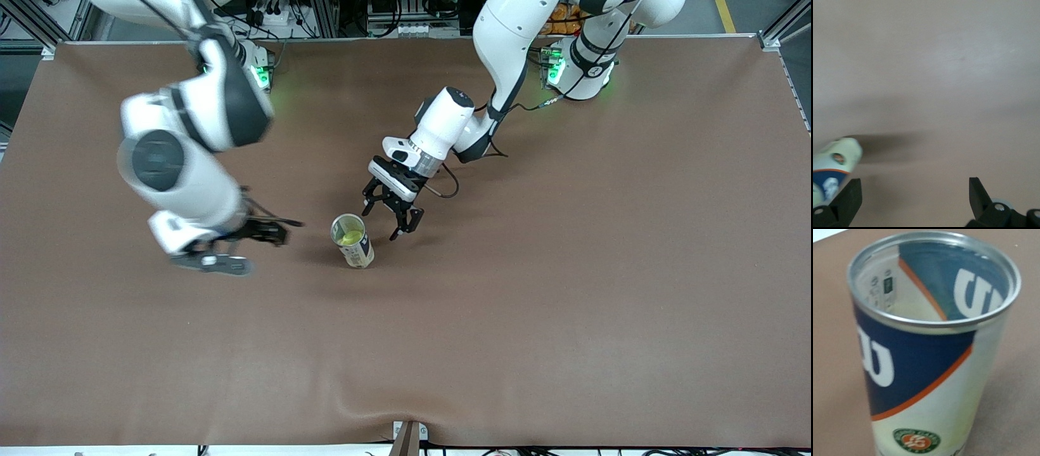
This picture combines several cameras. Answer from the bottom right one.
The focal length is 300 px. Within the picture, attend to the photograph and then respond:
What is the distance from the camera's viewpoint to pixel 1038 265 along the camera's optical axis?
54.6cm

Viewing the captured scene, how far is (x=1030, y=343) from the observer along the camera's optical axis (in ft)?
1.332

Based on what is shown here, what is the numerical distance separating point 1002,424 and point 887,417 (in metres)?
0.186

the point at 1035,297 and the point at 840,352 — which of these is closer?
the point at 840,352

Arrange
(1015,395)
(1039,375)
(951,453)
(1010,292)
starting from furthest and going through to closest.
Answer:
(1039,375), (1015,395), (951,453), (1010,292)

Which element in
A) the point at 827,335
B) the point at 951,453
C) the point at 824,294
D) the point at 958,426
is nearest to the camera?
the point at 958,426

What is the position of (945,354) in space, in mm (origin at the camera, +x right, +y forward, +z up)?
(7, 125, -5)

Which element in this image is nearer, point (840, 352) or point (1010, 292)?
point (1010, 292)

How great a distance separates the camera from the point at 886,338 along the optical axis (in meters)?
0.123

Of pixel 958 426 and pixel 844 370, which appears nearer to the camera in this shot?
pixel 958 426

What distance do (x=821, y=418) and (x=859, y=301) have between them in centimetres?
22.7

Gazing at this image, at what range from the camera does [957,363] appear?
130mm

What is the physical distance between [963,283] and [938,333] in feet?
0.204

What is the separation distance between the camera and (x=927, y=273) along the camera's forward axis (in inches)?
6.72

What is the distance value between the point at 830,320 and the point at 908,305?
0.270 metres

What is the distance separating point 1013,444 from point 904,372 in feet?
0.696

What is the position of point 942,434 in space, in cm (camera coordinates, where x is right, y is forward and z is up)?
(0.9, 17.4, -5.3)

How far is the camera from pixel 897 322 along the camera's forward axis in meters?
0.115

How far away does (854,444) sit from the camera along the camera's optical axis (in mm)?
289

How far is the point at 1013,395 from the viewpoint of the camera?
34.5 cm

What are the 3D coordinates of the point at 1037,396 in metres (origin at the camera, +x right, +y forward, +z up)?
(0.123, 0.346, -0.060)

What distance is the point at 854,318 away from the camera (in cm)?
42.2

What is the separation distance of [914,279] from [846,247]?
0.443 metres
